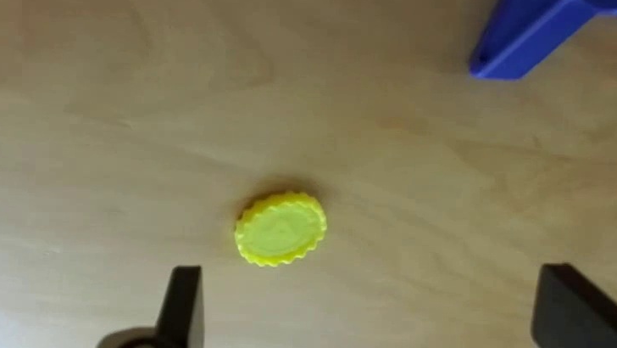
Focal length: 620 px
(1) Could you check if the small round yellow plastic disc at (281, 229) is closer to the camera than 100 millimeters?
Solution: No
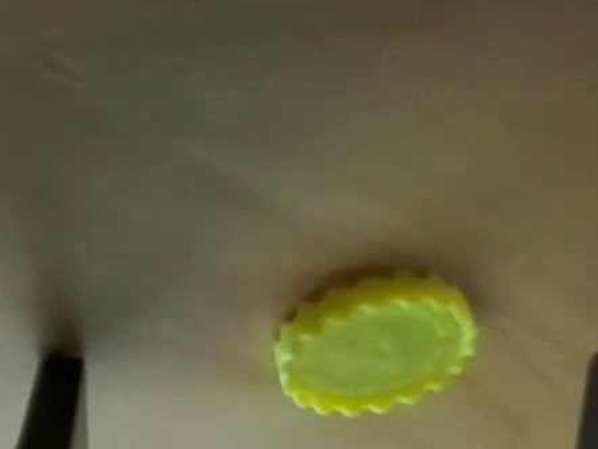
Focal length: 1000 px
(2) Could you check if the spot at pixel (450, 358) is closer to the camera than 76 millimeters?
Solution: No
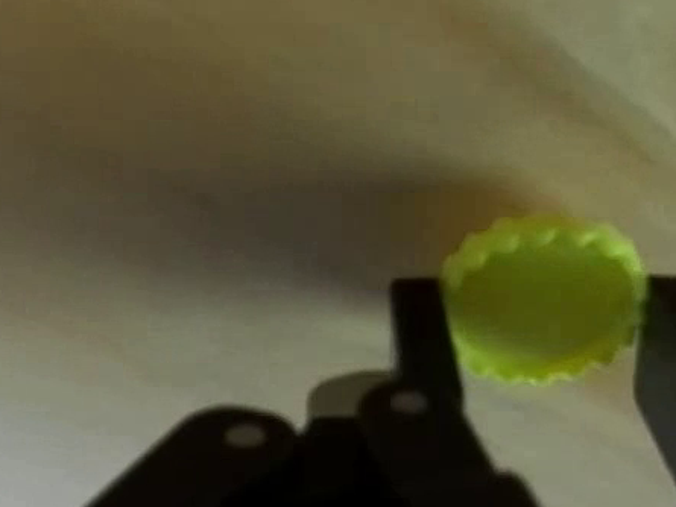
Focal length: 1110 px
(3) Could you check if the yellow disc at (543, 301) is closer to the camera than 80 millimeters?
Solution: No
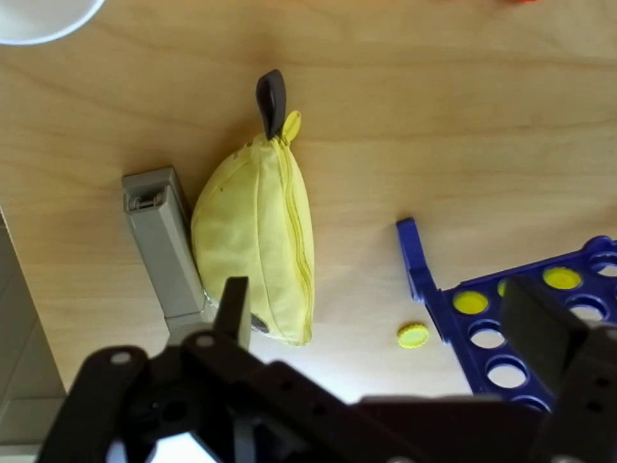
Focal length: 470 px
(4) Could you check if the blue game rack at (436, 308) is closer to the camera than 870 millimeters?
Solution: Yes
